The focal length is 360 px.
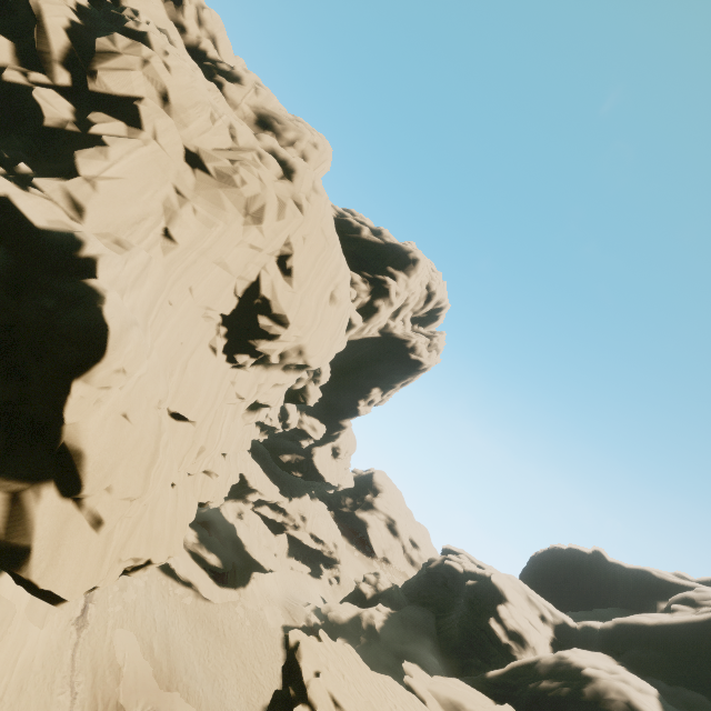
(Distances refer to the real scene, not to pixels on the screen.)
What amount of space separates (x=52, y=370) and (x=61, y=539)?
11.1 feet

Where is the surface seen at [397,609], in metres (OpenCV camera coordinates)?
(5.16, 31.44, 44.03)

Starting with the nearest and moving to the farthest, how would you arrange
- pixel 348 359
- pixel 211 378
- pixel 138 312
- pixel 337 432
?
pixel 138 312, pixel 211 378, pixel 348 359, pixel 337 432

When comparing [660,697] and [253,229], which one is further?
[660,697]

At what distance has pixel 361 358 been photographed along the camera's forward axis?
49.6m

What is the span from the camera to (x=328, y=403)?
5462 centimetres

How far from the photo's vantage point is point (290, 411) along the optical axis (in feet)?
140

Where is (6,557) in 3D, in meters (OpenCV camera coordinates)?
(-6.18, 3.57, 6.29)

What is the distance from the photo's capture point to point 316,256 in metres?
22.2

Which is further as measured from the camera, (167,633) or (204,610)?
(204,610)

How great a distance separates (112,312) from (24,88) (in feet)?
40.0

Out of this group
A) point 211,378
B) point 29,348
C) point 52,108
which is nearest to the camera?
point 29,348

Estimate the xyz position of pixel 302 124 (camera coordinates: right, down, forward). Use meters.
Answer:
(-4.74, -20.69, 31.91)

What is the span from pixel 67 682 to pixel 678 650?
48904 millimetres

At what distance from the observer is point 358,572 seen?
79125 mm

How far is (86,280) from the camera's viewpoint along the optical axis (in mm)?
8203

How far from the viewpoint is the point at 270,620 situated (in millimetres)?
37375

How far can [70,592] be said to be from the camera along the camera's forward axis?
6852 mm

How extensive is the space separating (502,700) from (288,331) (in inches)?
1372

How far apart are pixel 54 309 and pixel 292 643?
1471 centimetres

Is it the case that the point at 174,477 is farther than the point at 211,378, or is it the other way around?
the point at 211,378

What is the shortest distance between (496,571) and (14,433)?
46.7 meters

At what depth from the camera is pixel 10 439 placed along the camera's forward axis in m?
7.45
